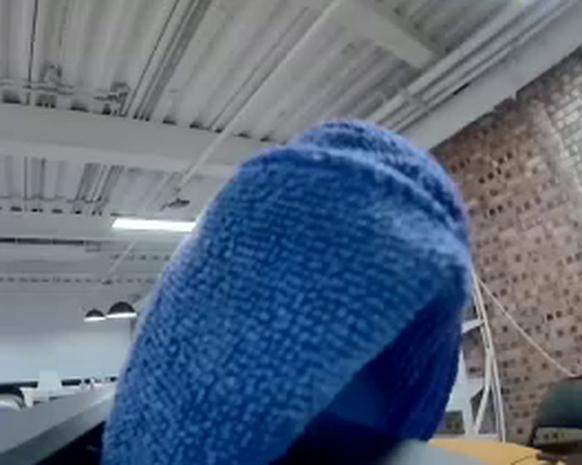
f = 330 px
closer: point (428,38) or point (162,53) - Point (162,53)
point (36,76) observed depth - 1.56 m
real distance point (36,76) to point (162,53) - 0.85 m
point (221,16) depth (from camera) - 1.74 m
